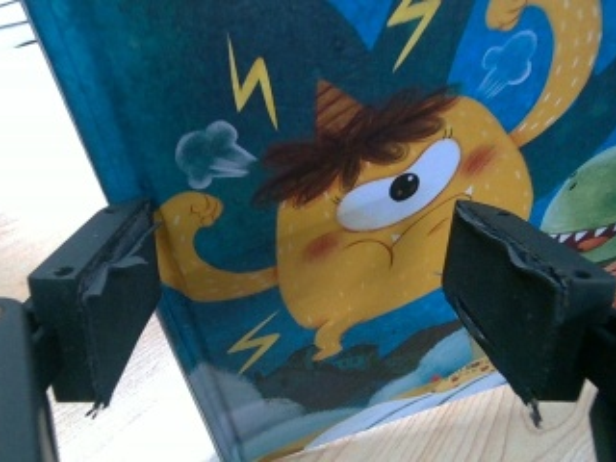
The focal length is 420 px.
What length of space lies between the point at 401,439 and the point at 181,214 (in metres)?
0.152

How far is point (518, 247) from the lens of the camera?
0.083 m

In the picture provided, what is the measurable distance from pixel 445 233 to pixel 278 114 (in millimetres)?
64

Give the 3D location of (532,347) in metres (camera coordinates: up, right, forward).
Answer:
(-0.021, 0.041, 0.079)

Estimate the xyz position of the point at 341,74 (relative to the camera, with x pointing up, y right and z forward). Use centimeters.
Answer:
(3.5, 0.7, 9.3)

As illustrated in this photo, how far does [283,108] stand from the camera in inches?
3.66

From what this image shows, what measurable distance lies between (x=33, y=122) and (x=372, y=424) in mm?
325

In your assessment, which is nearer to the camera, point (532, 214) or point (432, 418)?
point (532, 214)

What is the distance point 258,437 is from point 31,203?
213mm

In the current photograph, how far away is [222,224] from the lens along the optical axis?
10.1cm

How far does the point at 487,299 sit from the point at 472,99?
5.0 cm

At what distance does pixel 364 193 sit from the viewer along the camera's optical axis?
4.30 inches

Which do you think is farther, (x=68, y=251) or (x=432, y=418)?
(x=432, y=418)

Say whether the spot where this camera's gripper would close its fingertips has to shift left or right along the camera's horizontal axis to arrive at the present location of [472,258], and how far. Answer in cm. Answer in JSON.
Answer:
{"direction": "right", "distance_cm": 3.6}

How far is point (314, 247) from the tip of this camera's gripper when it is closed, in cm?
0.3

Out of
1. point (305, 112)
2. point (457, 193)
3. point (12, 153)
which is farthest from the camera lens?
point (12, 153)

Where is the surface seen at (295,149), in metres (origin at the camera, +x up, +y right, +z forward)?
(0.019, -0.003, 0.098)

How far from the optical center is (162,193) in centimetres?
9.4

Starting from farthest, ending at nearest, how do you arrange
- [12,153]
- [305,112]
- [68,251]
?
[12,153] → [305,112] → [68,251]

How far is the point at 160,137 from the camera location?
0.089 m

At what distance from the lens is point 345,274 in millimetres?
122

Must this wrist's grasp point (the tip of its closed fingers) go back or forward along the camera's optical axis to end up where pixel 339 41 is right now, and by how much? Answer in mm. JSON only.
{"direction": "back", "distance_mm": 22}

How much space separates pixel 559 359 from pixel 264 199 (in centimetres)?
6.7

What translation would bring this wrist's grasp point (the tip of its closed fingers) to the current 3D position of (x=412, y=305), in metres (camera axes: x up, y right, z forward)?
(-0.023, 0.034, 0.030)

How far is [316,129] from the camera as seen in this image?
0.097 m

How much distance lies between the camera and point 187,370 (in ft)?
0.406

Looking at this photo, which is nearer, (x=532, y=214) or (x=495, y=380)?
(x=532, y=214)
